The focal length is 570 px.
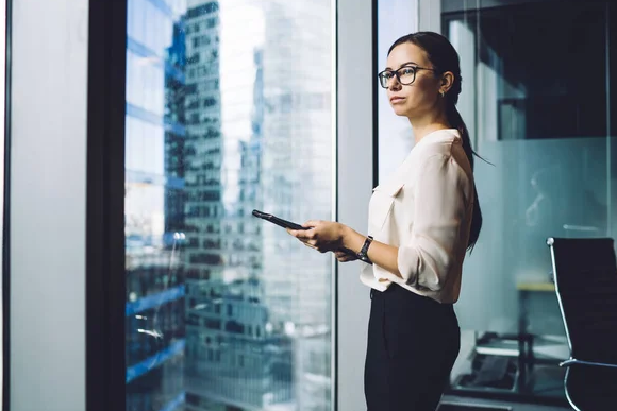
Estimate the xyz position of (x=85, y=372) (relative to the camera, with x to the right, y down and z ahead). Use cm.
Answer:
(-41, 31, 103)

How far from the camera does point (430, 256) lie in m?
1.29

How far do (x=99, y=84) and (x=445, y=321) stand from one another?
949 millimetres

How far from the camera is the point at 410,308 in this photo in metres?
1.37

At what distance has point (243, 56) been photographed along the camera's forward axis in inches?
73.6

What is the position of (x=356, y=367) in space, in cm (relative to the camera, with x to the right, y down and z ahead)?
(19, 65, 227)

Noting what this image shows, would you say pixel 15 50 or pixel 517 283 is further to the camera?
pixel 517 283

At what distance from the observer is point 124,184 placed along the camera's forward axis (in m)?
1.18

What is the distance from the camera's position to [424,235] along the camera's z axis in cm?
129

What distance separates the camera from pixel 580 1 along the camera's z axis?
4.13 metres

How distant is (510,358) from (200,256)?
3.45 metres

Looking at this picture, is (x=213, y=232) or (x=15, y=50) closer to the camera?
(x=15, y=50)

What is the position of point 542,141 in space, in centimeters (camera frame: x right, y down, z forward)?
(168, -46, 407)

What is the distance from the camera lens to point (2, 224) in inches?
41.5

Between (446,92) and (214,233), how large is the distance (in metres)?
0.76

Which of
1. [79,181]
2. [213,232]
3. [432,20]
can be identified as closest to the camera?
[79,181]

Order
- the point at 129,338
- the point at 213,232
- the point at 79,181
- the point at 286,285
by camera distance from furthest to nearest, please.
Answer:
the point at 286,285 → the point at 213,232 → the point at 129,338 → the point at 79,181

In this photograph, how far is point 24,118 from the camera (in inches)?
41.7

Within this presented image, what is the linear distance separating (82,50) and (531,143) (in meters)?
3.66

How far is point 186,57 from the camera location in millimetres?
1503

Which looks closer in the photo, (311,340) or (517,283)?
(311,340)

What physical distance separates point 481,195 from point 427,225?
9.96 ft

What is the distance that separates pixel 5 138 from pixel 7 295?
294mm
